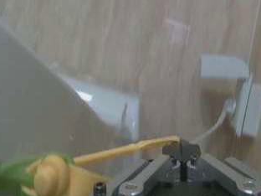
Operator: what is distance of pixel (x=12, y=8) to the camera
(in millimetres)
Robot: 658 millimeters from the camera.
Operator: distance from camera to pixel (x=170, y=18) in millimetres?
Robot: 621 millimeters from the camera.
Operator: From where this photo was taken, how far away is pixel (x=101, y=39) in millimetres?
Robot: I'd say 643 millimeters.
